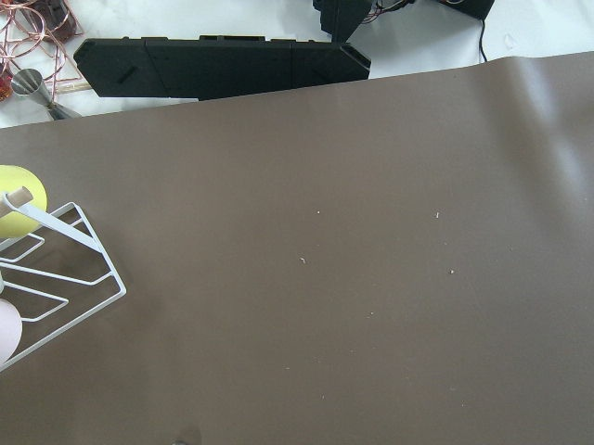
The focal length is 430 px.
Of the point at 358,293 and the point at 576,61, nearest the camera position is the point at 358,293.
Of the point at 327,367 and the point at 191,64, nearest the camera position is the point at 327,367.
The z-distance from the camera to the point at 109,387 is 47.2 cm.
